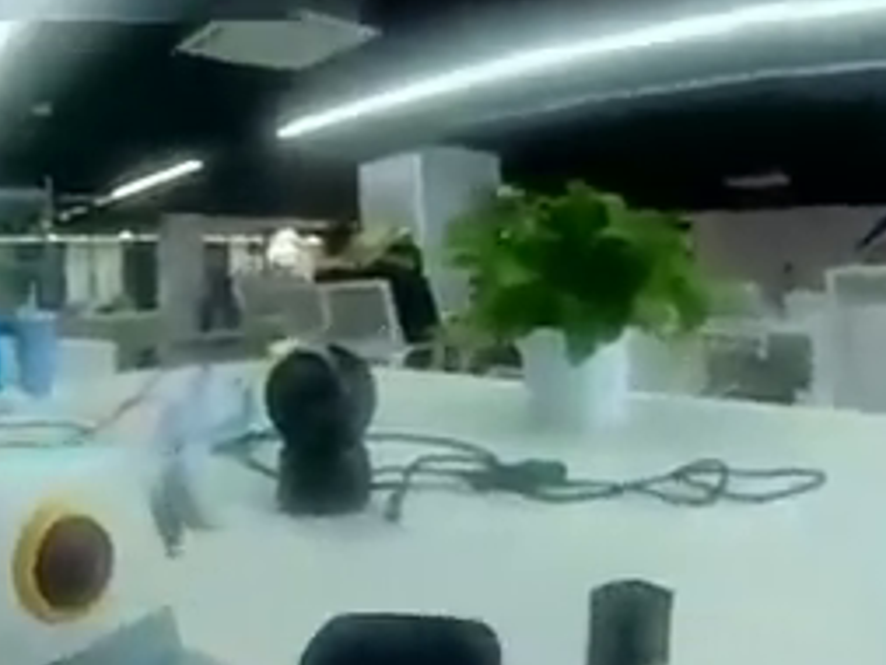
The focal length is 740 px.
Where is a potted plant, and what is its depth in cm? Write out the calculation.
Pixel: (576, 267)
Endpoints: (506, 341), (679, 222)
Apparent size = sqrt((679 - 506)**2 + (341 - 222)**2) = 210 px
True size ~ 26.1 cm
Distance = focal length * true size / apparent size = 740 * 26.1 / 210 = 92.0 cm
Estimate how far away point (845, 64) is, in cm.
379.3
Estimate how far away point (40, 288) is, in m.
5.004
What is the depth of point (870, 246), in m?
4.373
